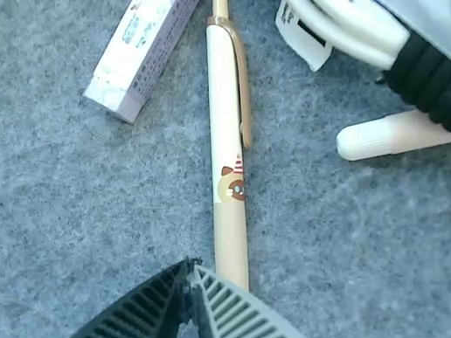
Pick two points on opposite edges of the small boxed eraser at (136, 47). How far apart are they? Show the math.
True size ≈ 2.1 cm
Endpoints: (113, 35), (166, 63)
Size in pixels = √((166 − 113)² + (63 − 35)²) = 60 px
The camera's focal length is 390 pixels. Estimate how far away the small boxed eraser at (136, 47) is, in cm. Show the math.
Distance = focal length × true size ÷ size in pixels = 390 × 2.1 ÷ 60 = 13.7 cm
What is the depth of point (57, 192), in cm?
15.4
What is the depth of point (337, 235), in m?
0.130
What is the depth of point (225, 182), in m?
0.133
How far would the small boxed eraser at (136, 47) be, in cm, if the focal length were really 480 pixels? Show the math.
Distance = focal length × true size ÷ size in pixels = 480 × 2.1 ÷ 60 = 16.8 cm
